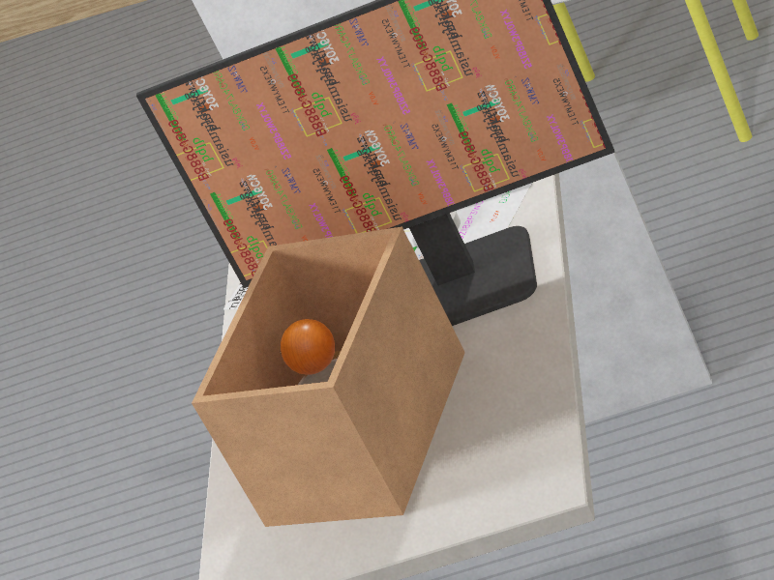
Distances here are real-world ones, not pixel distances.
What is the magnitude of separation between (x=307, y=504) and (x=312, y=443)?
0.115 metres

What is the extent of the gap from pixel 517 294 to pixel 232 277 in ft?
1.730

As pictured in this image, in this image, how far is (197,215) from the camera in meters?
5.541

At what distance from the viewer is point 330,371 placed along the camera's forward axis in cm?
307.7

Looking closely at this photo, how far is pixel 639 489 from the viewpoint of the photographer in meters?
4.190

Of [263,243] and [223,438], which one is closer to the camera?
[223,438]

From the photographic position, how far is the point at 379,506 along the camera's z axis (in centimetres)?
293.9

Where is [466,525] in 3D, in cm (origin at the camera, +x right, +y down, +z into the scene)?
(9.7, 28.6, 287.5)

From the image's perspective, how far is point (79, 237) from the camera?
568.2 cm

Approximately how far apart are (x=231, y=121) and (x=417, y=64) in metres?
0.256

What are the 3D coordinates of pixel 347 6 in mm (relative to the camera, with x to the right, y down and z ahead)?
(-64, -464, 3871)

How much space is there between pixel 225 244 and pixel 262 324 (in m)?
0.191

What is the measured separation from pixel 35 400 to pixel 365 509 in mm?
2369

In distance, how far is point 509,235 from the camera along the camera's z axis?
3300 millimetres

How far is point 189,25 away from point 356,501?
3.556 metres

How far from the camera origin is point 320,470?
2925 millimetres

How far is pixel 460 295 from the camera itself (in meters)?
3.236

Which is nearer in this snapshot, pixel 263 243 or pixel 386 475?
pixel 386 475

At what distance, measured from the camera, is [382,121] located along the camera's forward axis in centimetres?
310.6

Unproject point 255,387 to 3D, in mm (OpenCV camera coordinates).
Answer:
(-168, 124, 3028)
